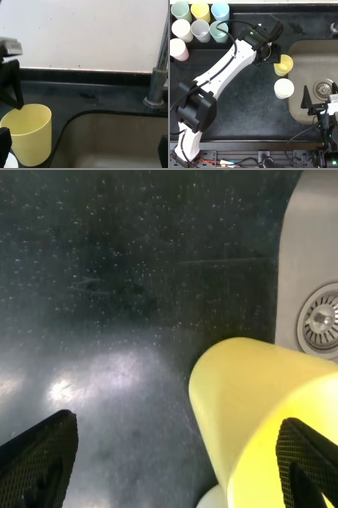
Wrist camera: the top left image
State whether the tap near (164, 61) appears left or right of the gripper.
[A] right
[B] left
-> [A] right
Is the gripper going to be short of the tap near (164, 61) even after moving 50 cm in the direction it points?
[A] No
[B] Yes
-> [A] No
